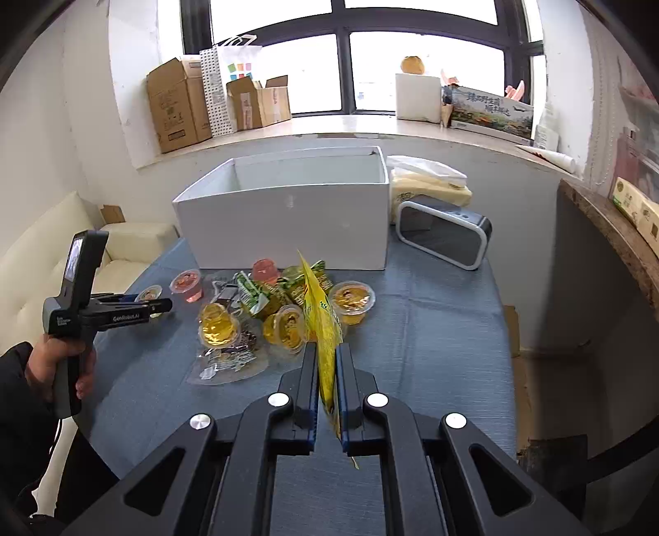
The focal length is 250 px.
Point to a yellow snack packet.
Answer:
(319, 305)

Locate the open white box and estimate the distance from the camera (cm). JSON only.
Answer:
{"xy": [288, 223], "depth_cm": 29.6}

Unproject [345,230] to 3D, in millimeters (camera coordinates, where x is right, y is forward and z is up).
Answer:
(24, 293, 64)

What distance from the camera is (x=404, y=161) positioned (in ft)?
1.138

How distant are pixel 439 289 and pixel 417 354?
0.102 m

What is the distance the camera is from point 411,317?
26.5 centimetres

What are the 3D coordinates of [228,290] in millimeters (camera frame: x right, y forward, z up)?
(-120, 301, -7)

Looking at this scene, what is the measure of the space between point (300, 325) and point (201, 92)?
0.981 m

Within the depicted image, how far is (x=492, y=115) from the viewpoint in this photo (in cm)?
53.5

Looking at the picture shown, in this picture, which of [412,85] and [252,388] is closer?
[252,388]

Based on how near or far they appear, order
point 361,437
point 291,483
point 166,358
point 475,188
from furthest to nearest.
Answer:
point 475,188, point 166,358, point 291,483, point 361,437

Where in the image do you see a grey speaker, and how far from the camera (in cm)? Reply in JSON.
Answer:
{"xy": [445, 231], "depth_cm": 30.7}

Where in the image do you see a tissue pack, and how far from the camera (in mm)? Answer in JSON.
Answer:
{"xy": [428, 182], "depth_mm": 351}

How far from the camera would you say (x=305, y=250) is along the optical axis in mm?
320

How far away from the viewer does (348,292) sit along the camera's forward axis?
0.263 meters

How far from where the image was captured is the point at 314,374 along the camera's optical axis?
0.088 m

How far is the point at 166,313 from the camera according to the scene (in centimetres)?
30.1

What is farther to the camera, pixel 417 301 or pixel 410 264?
pixel 410 264

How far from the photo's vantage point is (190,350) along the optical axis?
0.837 ft

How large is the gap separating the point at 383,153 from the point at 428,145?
104 mm

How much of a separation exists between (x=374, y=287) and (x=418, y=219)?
119 millimetres
